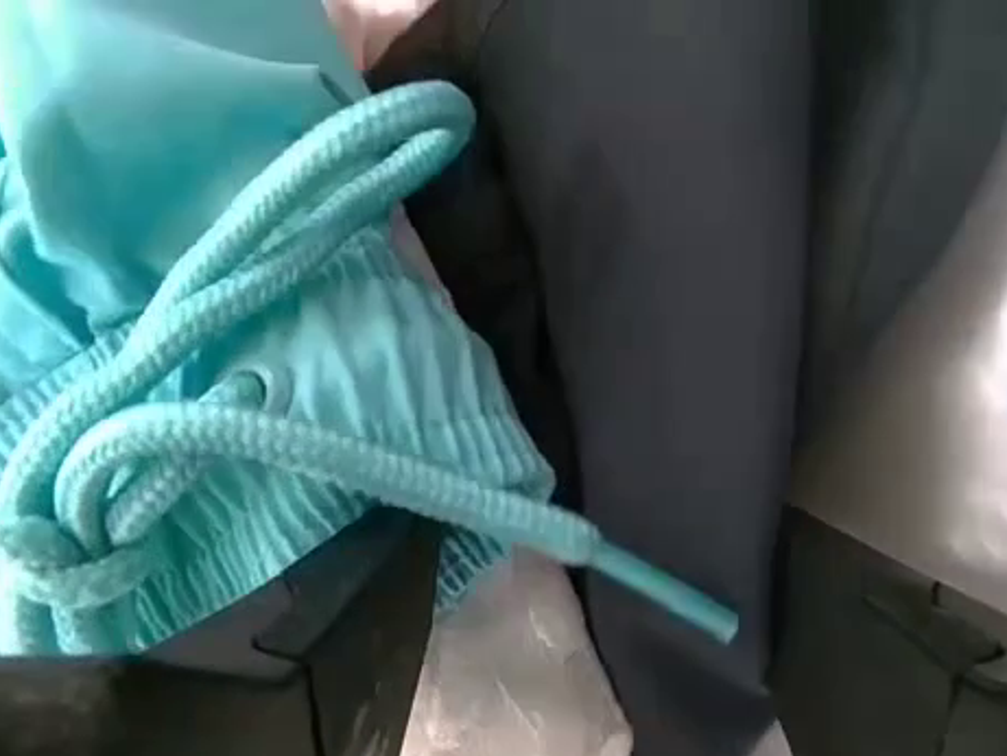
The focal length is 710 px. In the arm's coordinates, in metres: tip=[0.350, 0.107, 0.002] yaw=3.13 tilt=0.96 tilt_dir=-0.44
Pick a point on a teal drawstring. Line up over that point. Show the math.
Teal drawstring: at (252, 416)
Spot straight below the gripper: (585, 517)
Error right in the picture ≈ -0.005 m
Error up in the picture ≈ 0.017 m
Picture right, in the arm's axes = (cos(yaw), sin(yaw)) = (cos(3.13), sin(3.13)) = (-1.000, 0.012)
Picture up, in the arm's axes = (-sin(yaw), cos(yaw)) = (-0.012, -1.000)
Move = error right · picture right + error up · picture up = -0.005 · (-1.000, 0.012) + 0.017 · (-0.012, -1.000) = (0.005, -0.017) m
Goal = tip + move = (0.350, 0.107) + (0.005, -0.017) = (0.355, 0.090) m
Distance to move = √(0.005² + (-0.017)²) = 0.018 m
Lined up to begin with (within 0.02 m)? 0.018 < 0.02, so yes
